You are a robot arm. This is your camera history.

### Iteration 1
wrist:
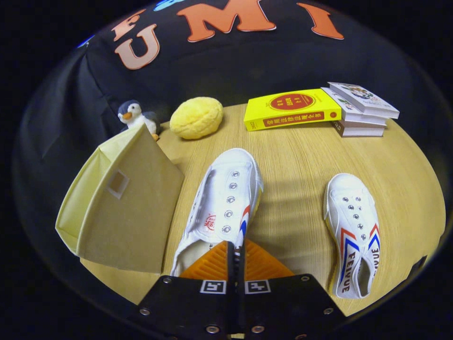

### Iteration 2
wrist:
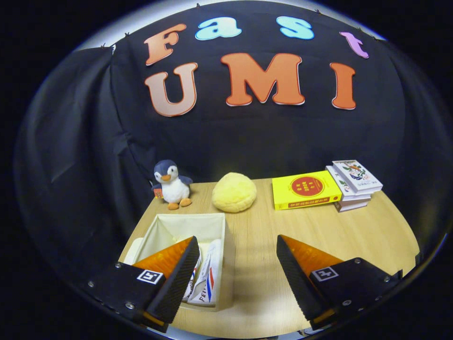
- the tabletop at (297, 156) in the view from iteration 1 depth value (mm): 310
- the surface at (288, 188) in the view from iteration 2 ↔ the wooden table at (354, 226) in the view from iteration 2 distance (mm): 315
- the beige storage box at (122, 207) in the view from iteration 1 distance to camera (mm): 173
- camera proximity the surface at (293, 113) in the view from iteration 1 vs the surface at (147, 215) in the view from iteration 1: surface at (147, 215) in the view from iteration 1
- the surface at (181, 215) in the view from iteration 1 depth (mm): 289
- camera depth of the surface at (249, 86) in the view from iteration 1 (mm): 559
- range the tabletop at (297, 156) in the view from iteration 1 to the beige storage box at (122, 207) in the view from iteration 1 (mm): 341
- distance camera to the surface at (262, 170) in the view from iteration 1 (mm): 312
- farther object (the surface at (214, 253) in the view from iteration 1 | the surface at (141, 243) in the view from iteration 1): surface at (141, 243) in the view from iteration 1
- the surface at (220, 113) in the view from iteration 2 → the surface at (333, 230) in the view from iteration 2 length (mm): 721
